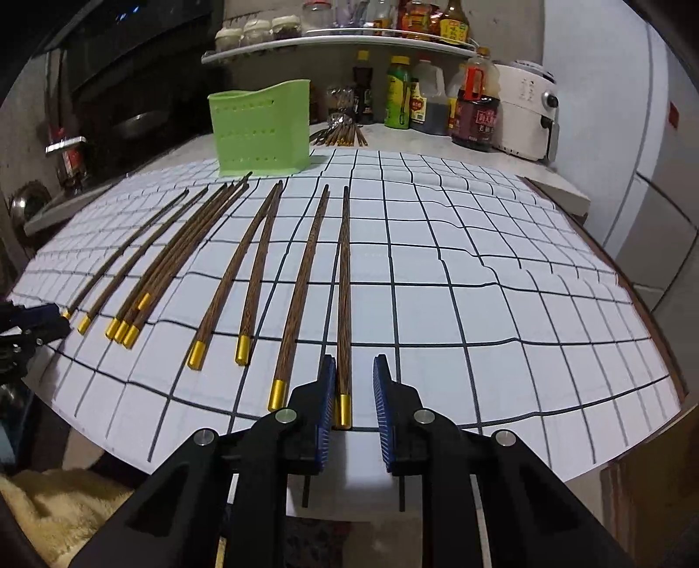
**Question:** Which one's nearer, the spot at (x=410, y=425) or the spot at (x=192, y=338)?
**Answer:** spot at (x=410, y=425)

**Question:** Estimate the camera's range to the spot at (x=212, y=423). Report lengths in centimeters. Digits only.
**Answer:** 11

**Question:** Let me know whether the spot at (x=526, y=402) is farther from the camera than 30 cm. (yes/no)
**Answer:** No.

